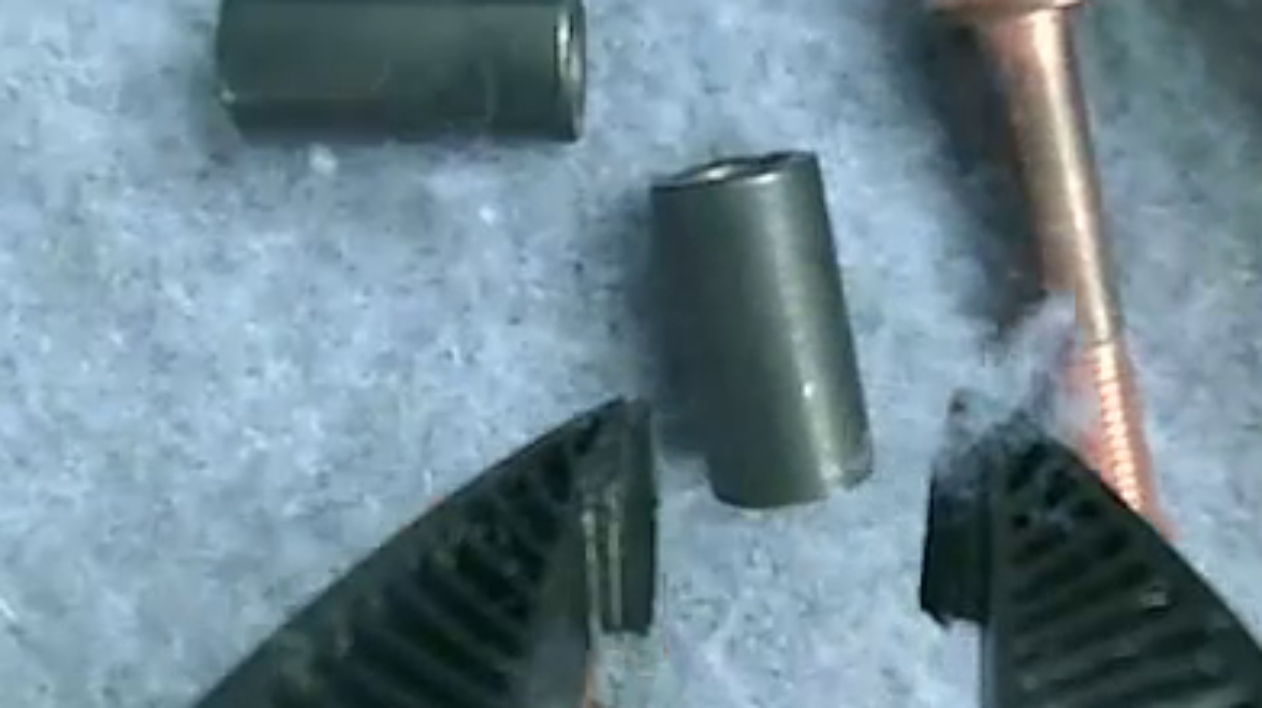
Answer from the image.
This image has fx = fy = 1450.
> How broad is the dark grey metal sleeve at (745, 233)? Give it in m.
0.02
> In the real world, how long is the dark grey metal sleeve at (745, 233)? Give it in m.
0.04
